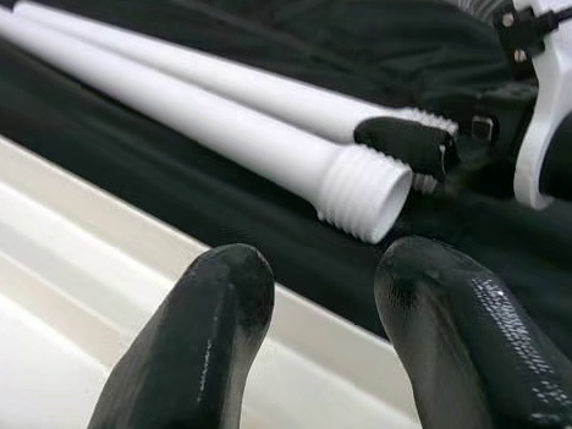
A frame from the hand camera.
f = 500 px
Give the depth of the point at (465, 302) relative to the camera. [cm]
7 cm.

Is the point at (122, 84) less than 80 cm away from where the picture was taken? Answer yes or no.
Yes.

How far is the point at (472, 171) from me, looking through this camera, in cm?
30 cm.

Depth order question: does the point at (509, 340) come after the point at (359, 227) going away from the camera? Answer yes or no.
No.

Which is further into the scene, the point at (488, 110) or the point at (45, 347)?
The point at (488, 110).

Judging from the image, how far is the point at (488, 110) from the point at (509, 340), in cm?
26 cm.

